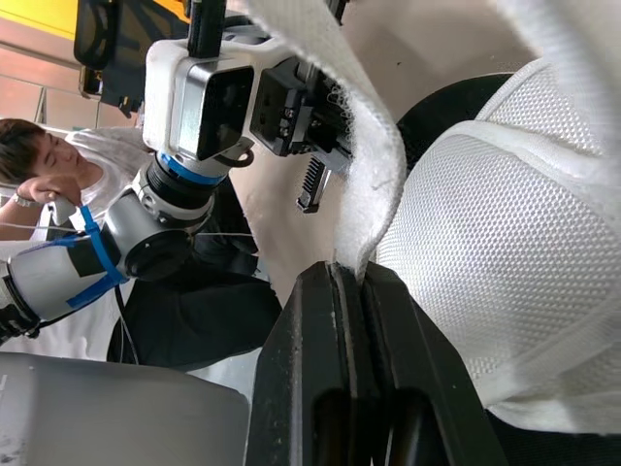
I need the actual distance from the point at (87,219) to the point at (23,381), not the on-screen one. Answer in mm. Number only.
Answer:
135
Which is closer: the point at (558,309), the point at (23,381)?
Answer:
point at (558,309)
What is the distance between the point at (516,223) and the point at (380,203), measured point to point? Answer in mm. Number only.
Answer:
65
How far does the point at (38,260) lie from the point of view of this shot? Answer in mm. Number only.
Answer:
305
What's the spatial distance between the point at (19,272) and the point at (558,309)? Answer in mm. Number only.
Answer:
358
What's the depth of the point at (19,272) in this frame? Answer in mm. Number only.
Answer:
299
